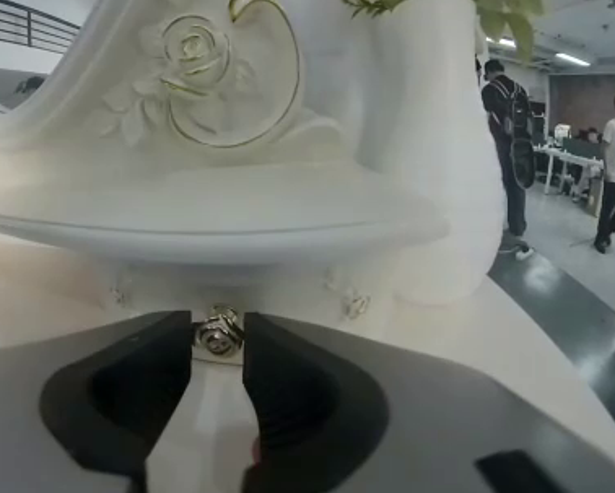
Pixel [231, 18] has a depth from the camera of 13 cm.
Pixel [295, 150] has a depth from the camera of 19 cm.
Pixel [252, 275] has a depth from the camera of 11 cm.
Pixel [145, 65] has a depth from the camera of 14 cm.
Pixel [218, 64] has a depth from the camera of 14 cm.
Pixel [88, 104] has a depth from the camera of 14 cm.
